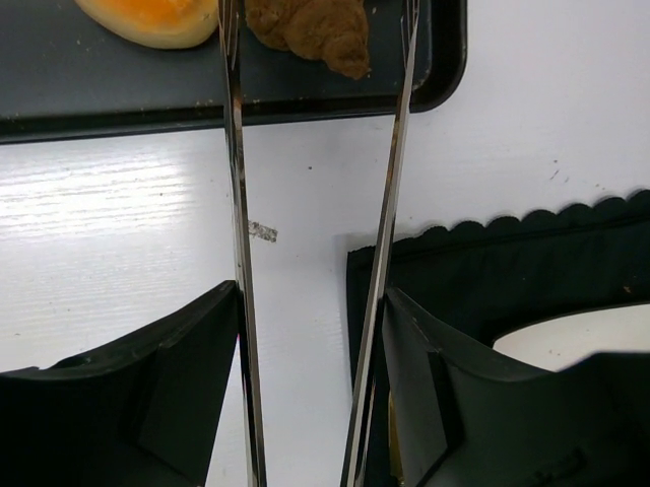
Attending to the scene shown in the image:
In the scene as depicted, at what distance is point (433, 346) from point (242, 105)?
0.22 metres

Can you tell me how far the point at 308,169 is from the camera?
0.947 ft

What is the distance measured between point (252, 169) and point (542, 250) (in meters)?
0.26

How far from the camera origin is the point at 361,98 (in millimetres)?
283

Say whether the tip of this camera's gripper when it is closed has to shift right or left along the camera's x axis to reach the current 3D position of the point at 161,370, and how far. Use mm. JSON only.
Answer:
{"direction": "left", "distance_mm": 27}

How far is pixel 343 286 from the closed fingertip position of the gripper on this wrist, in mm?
168

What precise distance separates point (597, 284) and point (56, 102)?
0.46m

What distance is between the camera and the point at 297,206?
11.52 inches

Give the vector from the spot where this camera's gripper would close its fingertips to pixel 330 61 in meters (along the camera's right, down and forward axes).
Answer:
(0.009, -0.119, 0.070)

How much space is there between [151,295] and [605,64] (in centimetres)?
40.4

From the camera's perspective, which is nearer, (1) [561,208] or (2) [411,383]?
(2) [411,383]

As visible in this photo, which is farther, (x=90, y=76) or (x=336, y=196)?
(x=336, y=196)

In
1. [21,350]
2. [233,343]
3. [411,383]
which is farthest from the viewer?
[21,350]

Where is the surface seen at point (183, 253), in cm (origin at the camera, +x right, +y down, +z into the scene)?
(-10.0, 0.4, 28.0)

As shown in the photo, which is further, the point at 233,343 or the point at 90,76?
the point at 90,76

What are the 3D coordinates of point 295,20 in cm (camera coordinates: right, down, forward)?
(-1.6, -12.2, 21.4)

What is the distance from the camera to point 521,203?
1.109 feet

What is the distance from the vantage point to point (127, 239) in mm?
269

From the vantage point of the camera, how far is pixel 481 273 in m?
0.34

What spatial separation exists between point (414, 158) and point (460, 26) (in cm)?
9.4

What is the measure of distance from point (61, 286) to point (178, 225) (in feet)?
0.28

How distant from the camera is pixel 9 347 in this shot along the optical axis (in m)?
0.27

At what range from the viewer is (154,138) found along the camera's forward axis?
0.26 m

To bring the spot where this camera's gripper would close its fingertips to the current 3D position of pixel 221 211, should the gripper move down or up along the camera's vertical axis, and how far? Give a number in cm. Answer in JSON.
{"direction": "up", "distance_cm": 4.2}

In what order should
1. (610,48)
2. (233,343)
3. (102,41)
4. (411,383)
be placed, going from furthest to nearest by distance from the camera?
(610,48), (102,41), (233,343), (411,383)

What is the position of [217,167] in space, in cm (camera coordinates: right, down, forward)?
(-7.4, -5.5, 27.4)

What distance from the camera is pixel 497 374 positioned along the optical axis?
66mm
